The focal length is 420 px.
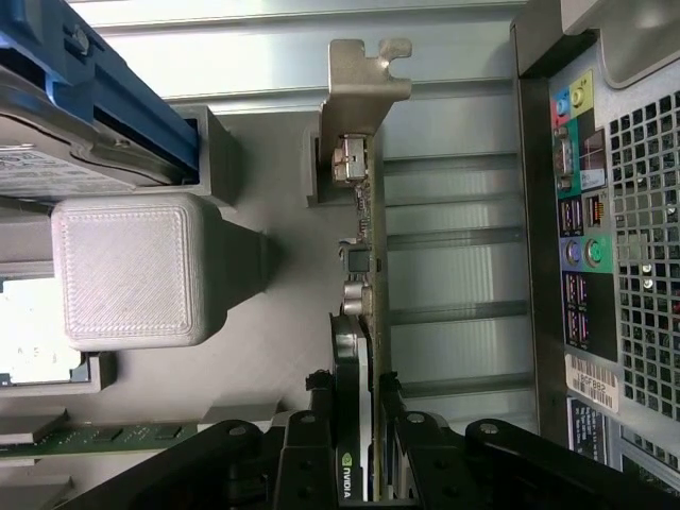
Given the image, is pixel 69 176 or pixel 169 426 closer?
pixel 69 176

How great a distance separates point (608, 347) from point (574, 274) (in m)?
0.037

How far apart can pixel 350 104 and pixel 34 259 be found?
0.194 meters

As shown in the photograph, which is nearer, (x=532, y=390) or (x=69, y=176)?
(x=69, y=176)

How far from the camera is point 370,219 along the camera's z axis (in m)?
0.139

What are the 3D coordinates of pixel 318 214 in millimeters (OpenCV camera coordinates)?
(-11, -24, 218)

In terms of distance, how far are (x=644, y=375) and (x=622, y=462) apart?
0.074 metres

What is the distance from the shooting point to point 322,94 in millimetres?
221

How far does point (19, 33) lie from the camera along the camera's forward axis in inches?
2.81

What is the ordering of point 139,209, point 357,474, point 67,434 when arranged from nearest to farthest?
point 139,209 → point 357,474 → point 67,434

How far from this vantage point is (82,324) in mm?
76

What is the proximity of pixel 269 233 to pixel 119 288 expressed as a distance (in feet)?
0.472

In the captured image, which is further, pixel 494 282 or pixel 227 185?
pixel 494 282

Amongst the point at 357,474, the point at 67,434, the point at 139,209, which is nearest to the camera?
the point at 139,209

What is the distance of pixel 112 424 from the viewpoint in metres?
0.216

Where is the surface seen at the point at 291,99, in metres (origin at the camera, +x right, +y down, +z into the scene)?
(-0.025, -0.085, 0.221)

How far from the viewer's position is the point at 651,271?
0.493 feet

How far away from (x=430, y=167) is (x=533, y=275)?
0.076 m

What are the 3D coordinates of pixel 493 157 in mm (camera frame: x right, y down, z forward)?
(82, -54, 221)

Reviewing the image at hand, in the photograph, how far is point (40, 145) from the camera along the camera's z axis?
0.355 ft

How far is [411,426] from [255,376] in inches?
5.16

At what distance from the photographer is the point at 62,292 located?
0.248 feet

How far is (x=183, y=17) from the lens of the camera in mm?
219
